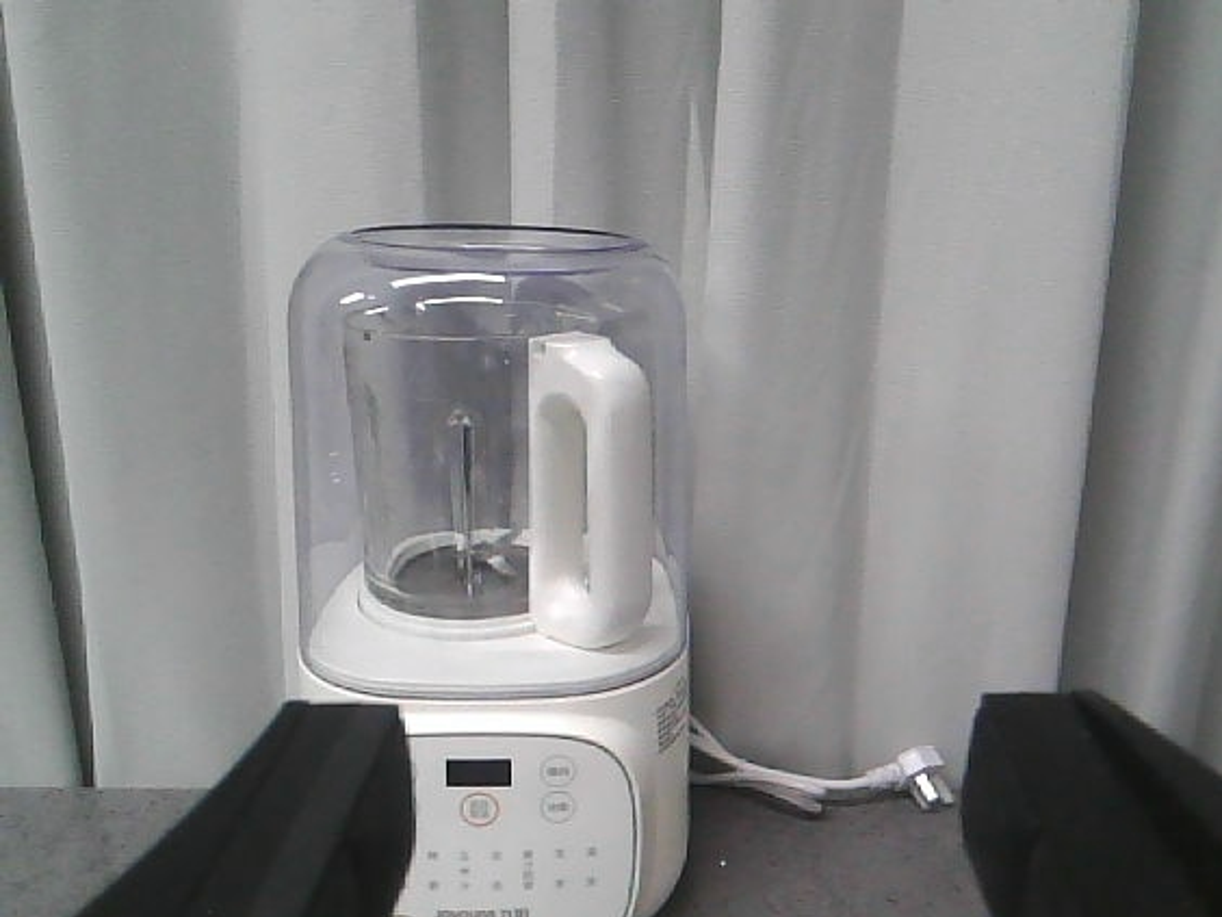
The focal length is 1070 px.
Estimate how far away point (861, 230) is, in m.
0.652
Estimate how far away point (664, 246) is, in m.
0.659
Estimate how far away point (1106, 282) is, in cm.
64.5
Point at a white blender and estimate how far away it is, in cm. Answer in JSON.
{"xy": [536, 337], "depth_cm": 50.5}
